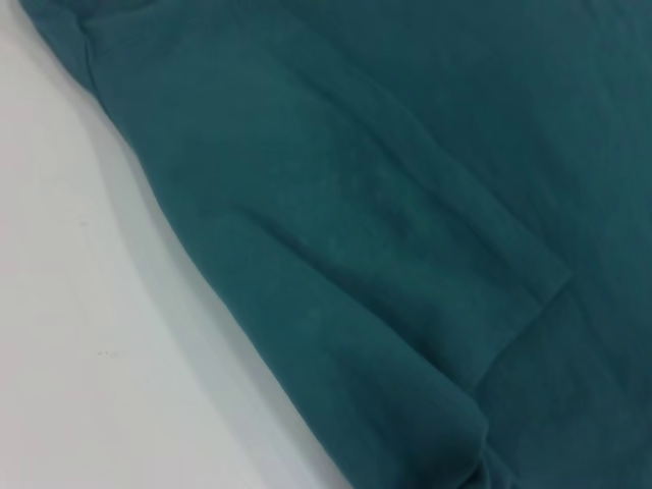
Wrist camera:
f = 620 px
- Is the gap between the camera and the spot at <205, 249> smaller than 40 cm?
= Yes.
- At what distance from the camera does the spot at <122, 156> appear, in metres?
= 0.234
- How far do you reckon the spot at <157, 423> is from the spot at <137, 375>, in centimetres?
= 1.7
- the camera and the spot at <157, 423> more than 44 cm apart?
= No.
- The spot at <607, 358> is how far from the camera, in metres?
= 0.246
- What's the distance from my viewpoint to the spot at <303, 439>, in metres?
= 0.208
